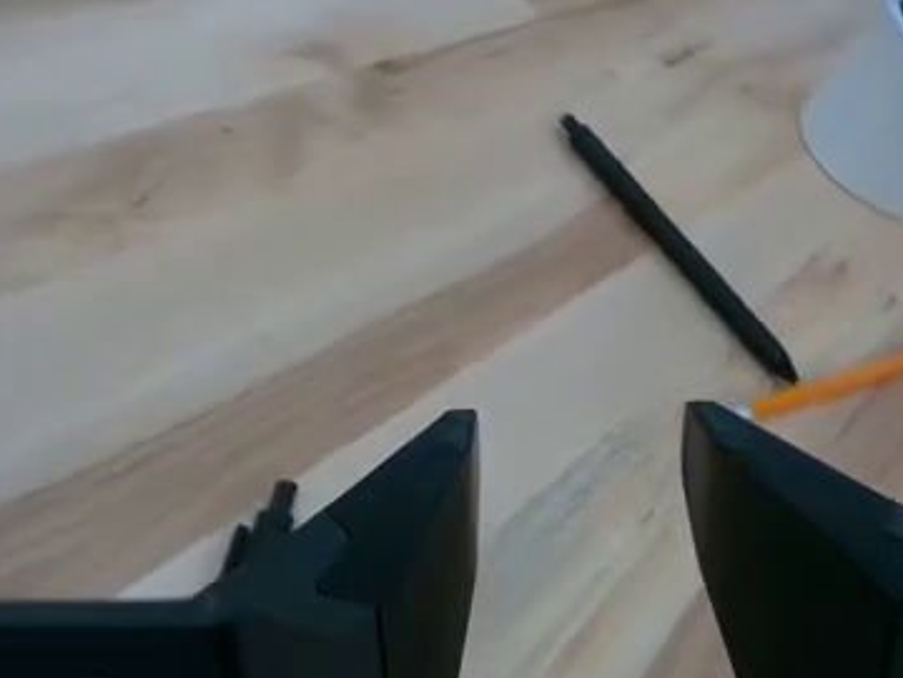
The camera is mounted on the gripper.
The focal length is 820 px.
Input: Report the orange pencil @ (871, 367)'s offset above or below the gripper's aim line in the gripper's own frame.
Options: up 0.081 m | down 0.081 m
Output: down 0.081 m
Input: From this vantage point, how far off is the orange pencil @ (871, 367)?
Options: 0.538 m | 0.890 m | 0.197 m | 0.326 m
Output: 0.326 m
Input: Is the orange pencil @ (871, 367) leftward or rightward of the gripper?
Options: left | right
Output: right
